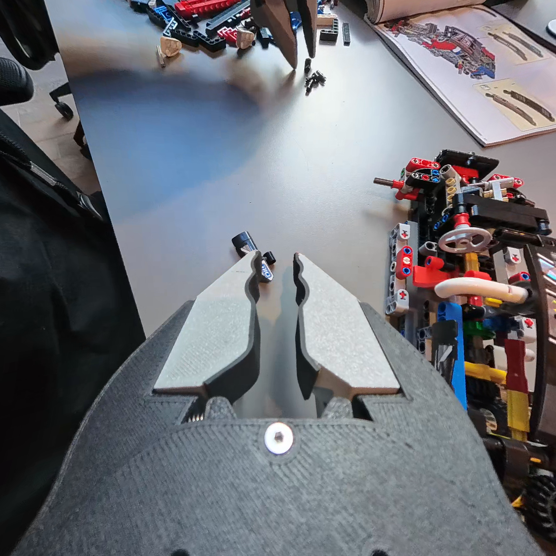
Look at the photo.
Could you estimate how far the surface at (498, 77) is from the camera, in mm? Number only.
282
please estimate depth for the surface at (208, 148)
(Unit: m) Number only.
0.226
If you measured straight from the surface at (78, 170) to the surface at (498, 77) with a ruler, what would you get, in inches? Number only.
57.7
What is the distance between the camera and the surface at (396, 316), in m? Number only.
0.167
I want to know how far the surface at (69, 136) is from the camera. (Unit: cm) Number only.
116.9
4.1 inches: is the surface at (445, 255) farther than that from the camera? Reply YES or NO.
YES.
